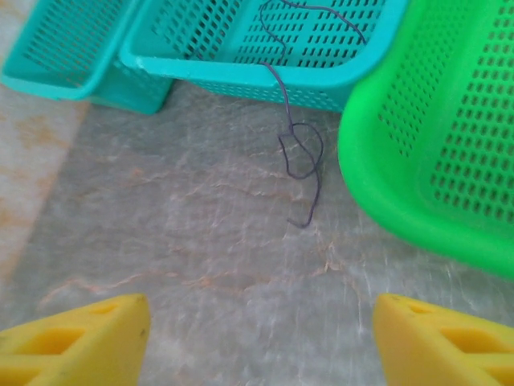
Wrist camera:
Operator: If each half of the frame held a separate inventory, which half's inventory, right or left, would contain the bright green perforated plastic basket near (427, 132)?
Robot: Right.
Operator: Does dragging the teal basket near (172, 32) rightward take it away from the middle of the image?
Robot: No.
